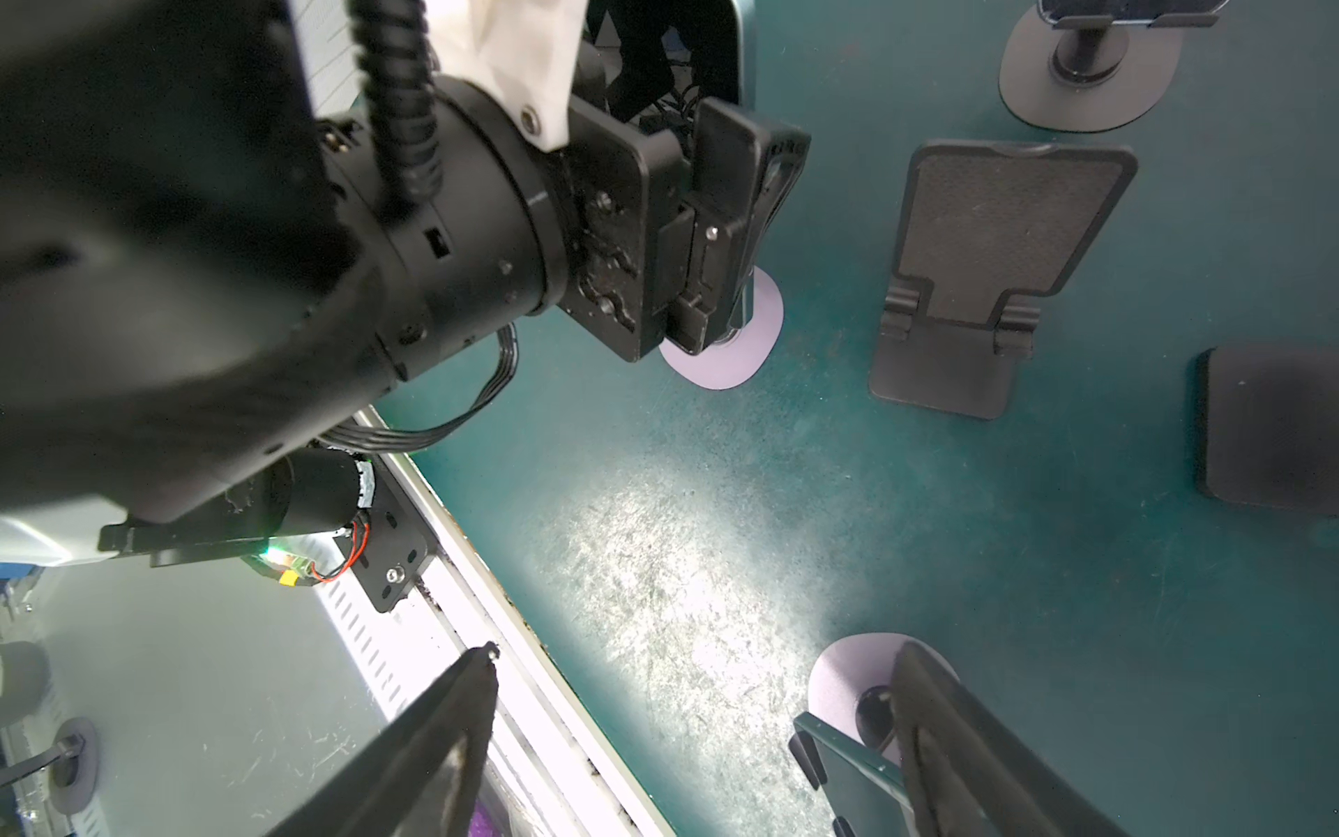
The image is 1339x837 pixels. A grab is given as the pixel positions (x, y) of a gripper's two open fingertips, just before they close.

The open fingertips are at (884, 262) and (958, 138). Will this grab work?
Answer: Yes

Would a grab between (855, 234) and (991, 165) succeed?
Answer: No

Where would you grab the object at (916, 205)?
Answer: [[874, 225], [1134, 224]]

